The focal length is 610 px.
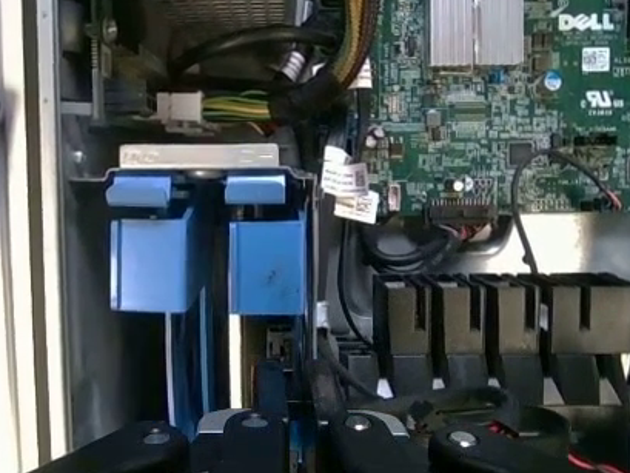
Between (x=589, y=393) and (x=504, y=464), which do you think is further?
(x=589, y=393)

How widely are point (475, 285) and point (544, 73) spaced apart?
0.13 metres

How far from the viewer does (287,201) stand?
0.17 meters

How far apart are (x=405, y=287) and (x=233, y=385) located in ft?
0.29

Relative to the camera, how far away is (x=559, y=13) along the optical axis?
30.2 cm

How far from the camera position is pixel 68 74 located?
0.16 m

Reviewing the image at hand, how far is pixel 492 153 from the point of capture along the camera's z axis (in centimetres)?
30.9

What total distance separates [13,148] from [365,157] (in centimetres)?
19.2

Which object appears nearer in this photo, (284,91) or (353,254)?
(284,91)

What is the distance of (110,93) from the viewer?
17.4cm

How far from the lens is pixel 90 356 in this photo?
0.592ft

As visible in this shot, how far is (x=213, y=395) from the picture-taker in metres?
0.22

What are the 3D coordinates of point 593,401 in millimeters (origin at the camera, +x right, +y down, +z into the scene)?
(103, 61, 242)

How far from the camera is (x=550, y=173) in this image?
312 millimetres

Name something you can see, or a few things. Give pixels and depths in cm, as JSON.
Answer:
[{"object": "green motherboard", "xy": [556, 48], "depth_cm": 30.4}]

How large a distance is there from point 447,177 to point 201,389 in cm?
16.5

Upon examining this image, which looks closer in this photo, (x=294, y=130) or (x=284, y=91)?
(x=284, y=91)

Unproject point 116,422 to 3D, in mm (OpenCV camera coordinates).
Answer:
(-72, 68, 218)
